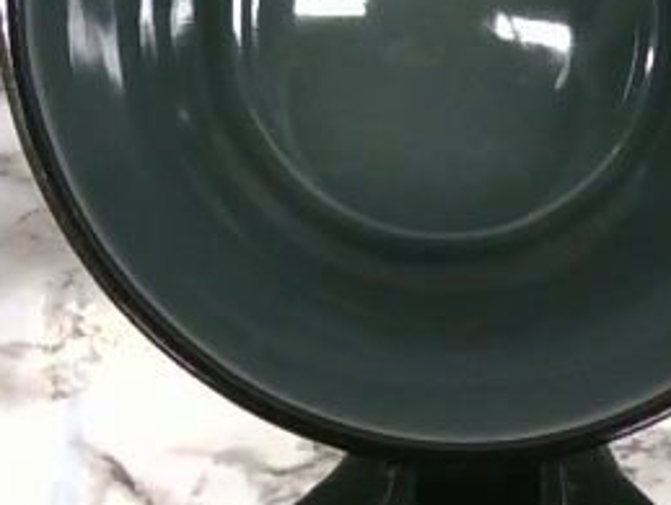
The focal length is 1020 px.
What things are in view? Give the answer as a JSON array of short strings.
["glossy dark grey-green round vessel with a dark rim", "white marble-patterned surface", "black gripper parts at the bottom edge"]

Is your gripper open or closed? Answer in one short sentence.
I can't tell for sure, because only part of the gripper shows at the bottom edge, with the vessel in front of it.

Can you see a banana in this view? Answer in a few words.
No, there's no banana.

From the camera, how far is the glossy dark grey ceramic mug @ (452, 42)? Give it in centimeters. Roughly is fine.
17 cm

